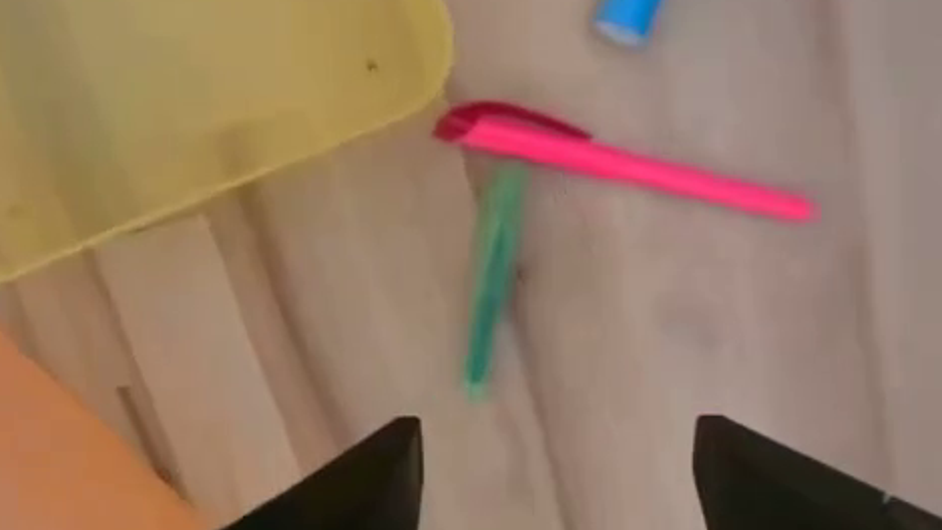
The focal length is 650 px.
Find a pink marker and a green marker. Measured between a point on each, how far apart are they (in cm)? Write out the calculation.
Pink marker: at (503, 129), depth ≈ 21.7 cm
Green marker: at (503, 203), depth ≈ 23.2 cm
Offset across the image ≈ 2.2 cm
Depth offset = 23.2 - 21.7 = 1.5 cm
Total distance = √(offset across the image² + depth offset²) = √(2.2² + 1.5²) = 2.7 cm
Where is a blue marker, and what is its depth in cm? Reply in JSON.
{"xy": [623, 33], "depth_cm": 21.1}
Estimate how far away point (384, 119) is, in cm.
22.2
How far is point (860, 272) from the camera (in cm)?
24.7
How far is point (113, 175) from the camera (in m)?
0.22
